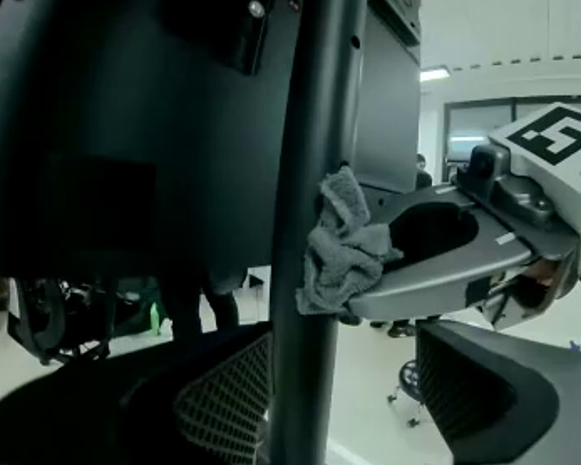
Input: Say the depth of the surface at [518, 271].
Output: 9.7 centimeters
Input: Which is closer to where the photo was taken from, the surface at [399, 106] or the surface at [228, 99]?
Output: The surface at [228, 99]
Input: What's the camera's distance to the surface at [134, 325]?
Output: 173.7 centimeters
Input: Please compute the straight-line distance between the surface at [534, 121] and the surface at [134, 325].
Output: 220.9 centimeters
